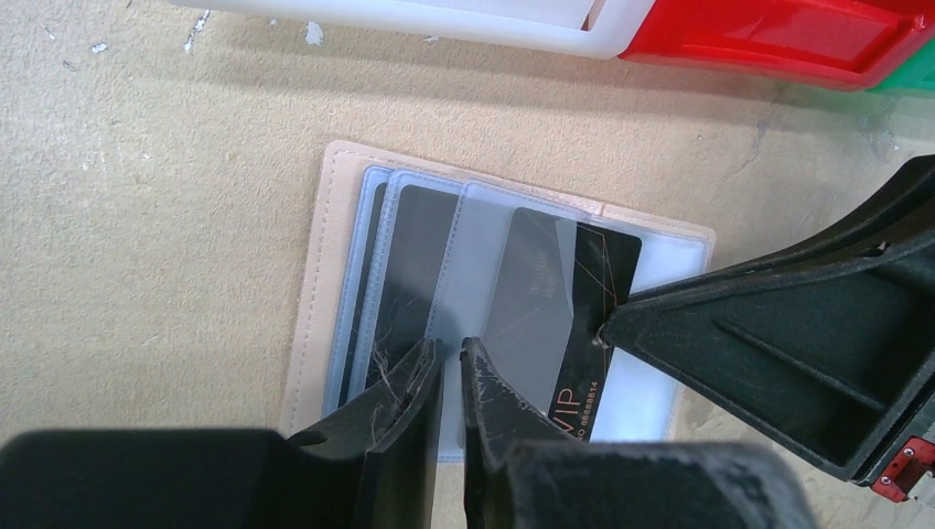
The forward offset of the black credit card at (x=569, y=259) from the gripper's fingertips along the gripper's axis is 3.8 centimeters.
Only counting the approach direction, the red bin at (x=826, y=43) is forward of the fingertip plane by 8.5 centimeters.
Lining my fingers up with the red bin at (x=826, y=43) takes a sideways move of 12.9 centimeters to the right.
